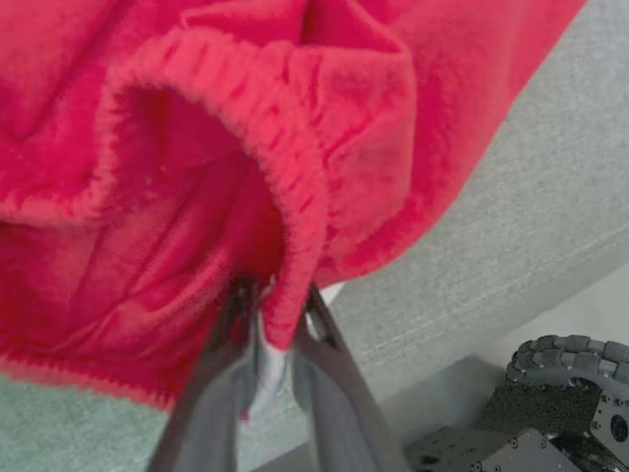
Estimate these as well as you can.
> is the spot at pixel (573, 39) further away than 0.1 m from cam
Yes
> Say how far the spot at pixel (573, 39) is from the spot at pixel (525, 119). I need it in m.
Around 0.040 m
> So how far away from us is the spot at pixel (520, 115) in this picture (m)?
Around 0.164 m
